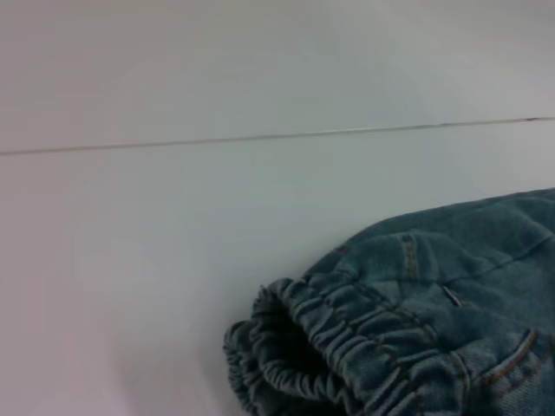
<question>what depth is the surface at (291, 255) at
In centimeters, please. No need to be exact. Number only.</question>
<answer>31</answer>
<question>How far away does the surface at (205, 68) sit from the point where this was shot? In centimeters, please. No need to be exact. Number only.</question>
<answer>46</answer>
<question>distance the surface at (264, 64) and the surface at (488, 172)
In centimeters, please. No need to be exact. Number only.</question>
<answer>22</answer>
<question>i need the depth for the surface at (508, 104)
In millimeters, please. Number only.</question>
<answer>535</answer>
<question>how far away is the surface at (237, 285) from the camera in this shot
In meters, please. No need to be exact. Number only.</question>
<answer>0.28</answer>
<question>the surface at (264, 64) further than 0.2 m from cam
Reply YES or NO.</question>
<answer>YES.</answer>
